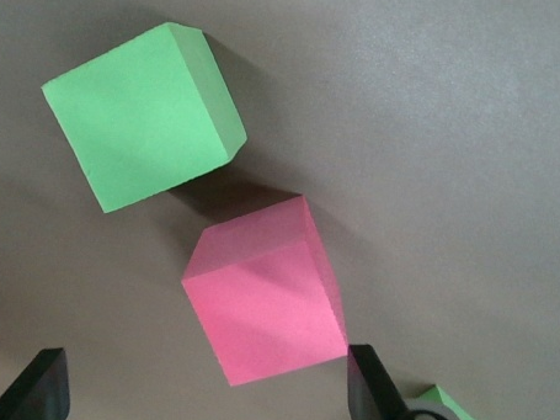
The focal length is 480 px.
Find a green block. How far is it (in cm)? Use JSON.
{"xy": [145, 112], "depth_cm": 18.6}
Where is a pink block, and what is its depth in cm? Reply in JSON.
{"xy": [260, 285], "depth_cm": 20.1}
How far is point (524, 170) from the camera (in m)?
0.235
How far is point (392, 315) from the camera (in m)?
0.267
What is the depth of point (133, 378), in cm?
30.1
